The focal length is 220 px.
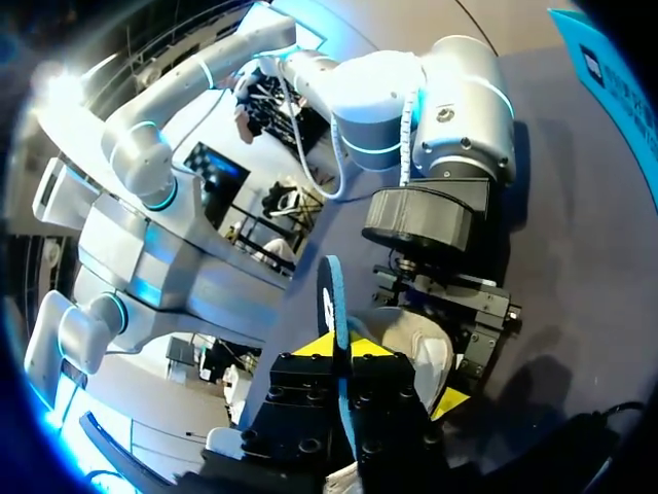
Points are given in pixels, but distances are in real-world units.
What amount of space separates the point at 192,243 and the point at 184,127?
2.76 meters

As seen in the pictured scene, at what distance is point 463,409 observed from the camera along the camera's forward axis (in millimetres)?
130

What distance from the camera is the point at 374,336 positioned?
0.359 ft

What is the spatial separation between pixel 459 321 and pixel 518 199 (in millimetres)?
149

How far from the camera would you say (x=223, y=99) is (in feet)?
7.14

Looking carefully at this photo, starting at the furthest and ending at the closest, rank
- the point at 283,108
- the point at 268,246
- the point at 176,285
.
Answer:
the point at 268,246 → the point at 283,108 → the point at 176,285

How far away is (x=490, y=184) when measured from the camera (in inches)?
4.49

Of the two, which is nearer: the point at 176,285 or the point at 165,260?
the point at 165,260

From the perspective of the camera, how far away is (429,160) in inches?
6.19

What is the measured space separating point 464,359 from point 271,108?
58.10 inches

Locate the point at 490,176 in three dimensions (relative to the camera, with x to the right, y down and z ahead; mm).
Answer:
(112, -58, 130)

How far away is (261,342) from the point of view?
2.551ft

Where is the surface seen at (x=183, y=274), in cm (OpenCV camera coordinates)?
(-47.2, 6.3, 51.0)

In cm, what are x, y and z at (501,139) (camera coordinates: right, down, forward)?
(11.8, -8.5, 11.4)

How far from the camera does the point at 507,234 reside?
174 millimetres

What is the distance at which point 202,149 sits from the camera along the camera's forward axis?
6.657 ft

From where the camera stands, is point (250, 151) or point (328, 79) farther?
point (250, 151)

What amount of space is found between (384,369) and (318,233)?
431 millimetres

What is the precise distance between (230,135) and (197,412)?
138.03 inches

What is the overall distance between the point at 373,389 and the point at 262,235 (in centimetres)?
279.0

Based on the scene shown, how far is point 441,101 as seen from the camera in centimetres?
13.3

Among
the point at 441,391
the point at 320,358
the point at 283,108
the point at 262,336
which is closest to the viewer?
the point at 320,358

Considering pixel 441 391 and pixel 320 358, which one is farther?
pixel 441 391
